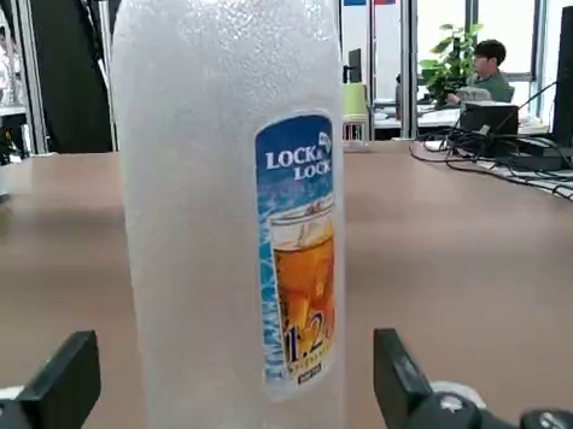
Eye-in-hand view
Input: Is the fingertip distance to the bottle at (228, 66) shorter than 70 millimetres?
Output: No.
